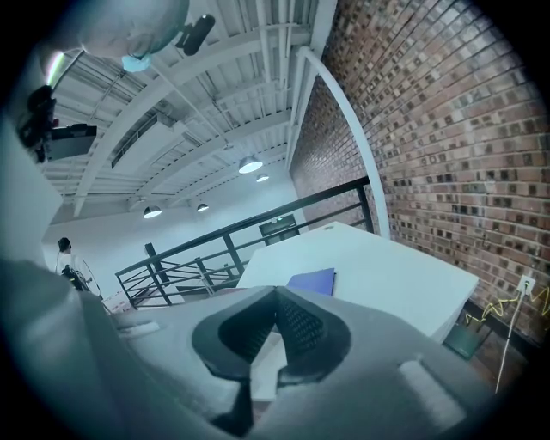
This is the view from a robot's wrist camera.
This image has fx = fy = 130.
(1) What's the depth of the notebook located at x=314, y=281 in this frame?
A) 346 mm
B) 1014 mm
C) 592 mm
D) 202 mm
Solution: A
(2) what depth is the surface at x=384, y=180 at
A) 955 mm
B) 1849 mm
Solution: A
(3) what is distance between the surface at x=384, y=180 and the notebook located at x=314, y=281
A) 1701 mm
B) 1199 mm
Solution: B
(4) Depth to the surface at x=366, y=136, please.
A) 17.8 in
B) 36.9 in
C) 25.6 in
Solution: B
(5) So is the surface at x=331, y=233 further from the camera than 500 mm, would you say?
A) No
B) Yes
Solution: B
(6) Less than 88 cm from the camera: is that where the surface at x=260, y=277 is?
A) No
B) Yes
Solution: B
